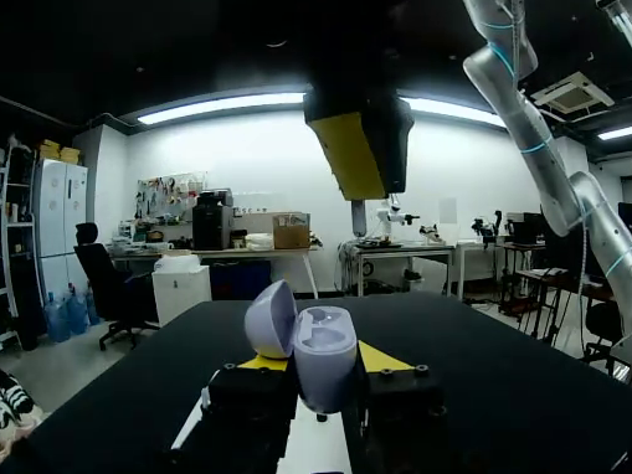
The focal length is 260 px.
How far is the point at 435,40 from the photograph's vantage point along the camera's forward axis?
2.26 m

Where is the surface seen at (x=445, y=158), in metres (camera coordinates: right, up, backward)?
(1.734, 1.087, -3.137)

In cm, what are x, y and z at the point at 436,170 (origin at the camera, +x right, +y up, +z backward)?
(157.7, 89.1, -312.7)

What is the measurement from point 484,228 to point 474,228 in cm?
14.0

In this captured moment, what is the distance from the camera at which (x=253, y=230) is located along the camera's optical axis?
9.537ft

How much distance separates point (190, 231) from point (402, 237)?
8.355 ft

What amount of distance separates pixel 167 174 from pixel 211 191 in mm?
988

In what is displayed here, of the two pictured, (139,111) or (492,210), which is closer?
(139,111)

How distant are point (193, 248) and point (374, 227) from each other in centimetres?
207.5

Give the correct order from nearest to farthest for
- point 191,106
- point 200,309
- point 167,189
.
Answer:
point 200,309 < point 191,106 < point 167,189

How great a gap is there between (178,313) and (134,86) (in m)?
3.03

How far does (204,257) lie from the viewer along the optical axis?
2.54 meters

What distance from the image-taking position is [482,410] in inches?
7.60

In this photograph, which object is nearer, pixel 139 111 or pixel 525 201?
pixel 139 111

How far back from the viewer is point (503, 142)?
3155mm

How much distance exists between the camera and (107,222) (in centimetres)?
269.9

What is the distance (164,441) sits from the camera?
0.16 metres

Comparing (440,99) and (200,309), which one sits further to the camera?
(440,99)

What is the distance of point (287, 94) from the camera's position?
8.495 ft

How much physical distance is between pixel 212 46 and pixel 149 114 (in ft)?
3.73

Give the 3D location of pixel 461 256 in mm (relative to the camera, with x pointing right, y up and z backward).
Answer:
(1600, -204, -2576)

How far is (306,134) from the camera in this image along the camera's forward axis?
10.220 feet

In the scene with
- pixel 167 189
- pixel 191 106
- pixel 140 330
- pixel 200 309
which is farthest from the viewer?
pixel 167 189
